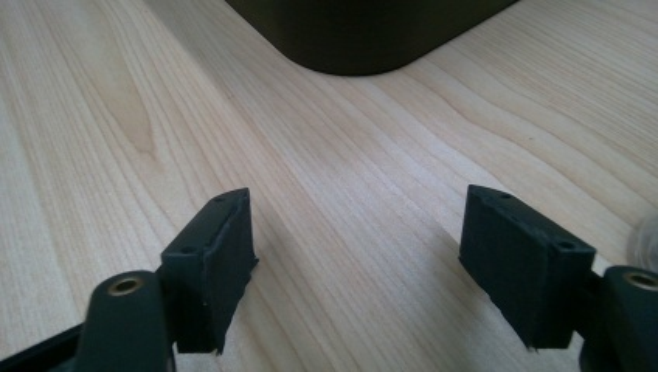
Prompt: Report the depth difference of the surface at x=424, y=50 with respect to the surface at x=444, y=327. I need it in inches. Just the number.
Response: 2.1

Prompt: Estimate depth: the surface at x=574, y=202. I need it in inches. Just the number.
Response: 4.4

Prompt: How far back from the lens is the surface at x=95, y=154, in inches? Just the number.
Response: 5.0

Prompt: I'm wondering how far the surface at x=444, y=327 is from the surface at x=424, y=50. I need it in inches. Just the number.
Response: 4.4

